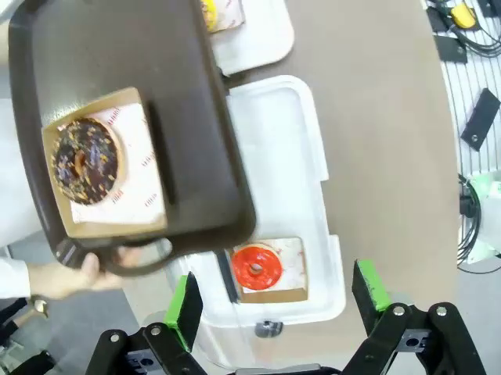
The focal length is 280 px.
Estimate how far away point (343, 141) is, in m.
0.465
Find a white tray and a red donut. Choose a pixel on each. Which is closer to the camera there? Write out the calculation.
White tray: pixel (261, 42), depth ~ 42.0 cm
Red donut: pixel (256, 265), depth ~ 48.8 cm
Depths: 42.0 < 48.8
Closer to the camera: white tray
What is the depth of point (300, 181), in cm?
48.0
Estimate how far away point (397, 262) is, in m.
0.504
